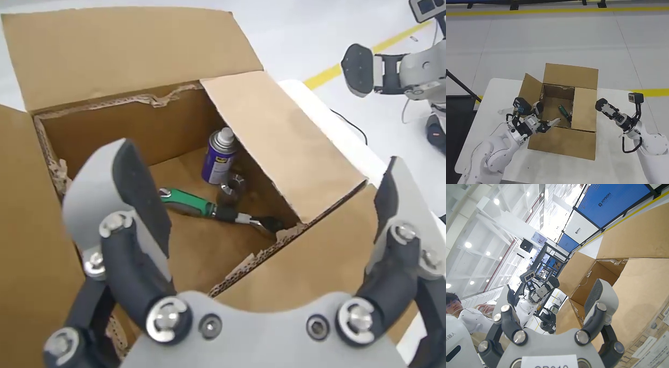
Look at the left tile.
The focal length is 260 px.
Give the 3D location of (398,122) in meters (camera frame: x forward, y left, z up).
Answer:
(1.729, -1.321, 0.450)

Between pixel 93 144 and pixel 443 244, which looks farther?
pixel 93 144

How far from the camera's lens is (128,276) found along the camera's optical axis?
0.258ft

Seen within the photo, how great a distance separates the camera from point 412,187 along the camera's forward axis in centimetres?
9.3

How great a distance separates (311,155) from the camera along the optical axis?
320 mm

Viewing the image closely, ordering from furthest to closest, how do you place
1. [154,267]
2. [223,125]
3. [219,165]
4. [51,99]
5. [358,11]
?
1. [358,11]
2. [223,125]
3. [219,165]
4. [51,99]
5. [154,267]

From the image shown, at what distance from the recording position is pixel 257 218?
0.406m

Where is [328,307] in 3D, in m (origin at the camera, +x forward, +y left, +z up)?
(0.065, -0.026, -0.031)

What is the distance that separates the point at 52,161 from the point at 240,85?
0.786 ft

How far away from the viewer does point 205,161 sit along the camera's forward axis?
40.4 centimetres

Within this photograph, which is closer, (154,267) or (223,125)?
(154,267)

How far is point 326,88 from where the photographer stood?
1.790 m

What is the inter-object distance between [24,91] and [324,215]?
0.335m

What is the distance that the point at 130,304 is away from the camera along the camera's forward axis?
0.076 m

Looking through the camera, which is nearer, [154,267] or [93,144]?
[154,267]

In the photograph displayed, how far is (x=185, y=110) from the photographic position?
1.219ft

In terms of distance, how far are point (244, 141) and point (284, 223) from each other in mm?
164

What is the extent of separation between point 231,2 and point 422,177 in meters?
2.134

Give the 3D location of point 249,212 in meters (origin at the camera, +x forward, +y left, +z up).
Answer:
(0.436, -0.045, -0.047)

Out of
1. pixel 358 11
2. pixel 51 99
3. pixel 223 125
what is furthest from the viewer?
pixel 358 11

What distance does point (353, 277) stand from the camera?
241 millimetres

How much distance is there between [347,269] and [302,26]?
8.579ft

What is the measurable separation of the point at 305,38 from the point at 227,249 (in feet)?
7.658
